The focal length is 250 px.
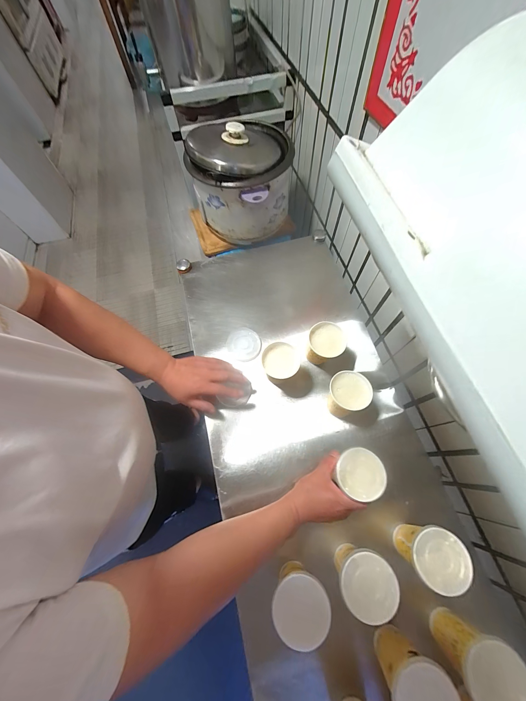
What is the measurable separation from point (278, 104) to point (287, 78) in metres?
0.12

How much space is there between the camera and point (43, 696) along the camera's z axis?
166 mm

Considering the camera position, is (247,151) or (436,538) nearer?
(436,538)

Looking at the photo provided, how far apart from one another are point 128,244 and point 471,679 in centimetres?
193.8

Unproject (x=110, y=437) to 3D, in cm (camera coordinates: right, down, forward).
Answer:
(-19.0, 10.9, 31.3)

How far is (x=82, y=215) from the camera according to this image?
163.7cm

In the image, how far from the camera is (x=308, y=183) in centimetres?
94.3

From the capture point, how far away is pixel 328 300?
691 millimetres

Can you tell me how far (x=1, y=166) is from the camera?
46.46 inches

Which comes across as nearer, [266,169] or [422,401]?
[422,401]

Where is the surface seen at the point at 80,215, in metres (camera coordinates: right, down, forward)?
(-1.181, -0.872, 1.635)

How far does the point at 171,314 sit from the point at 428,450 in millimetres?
1177

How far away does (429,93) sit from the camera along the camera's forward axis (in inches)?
7.19

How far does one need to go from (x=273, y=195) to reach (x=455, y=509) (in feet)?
2.86

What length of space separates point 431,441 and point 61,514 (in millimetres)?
661

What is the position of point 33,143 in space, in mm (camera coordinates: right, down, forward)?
(-1396, -1260, 1533)

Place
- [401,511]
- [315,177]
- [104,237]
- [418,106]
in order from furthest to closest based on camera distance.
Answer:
[104,237]
[315,177]
[401,511]
[418,106]

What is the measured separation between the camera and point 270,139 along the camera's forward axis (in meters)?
0.73

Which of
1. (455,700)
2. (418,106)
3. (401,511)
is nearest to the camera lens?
(418,106)

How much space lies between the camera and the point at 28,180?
1.52 m

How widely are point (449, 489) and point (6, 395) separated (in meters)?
0.75

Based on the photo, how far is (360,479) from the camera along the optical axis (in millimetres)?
402

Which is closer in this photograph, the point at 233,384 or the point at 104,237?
the point at 233,384
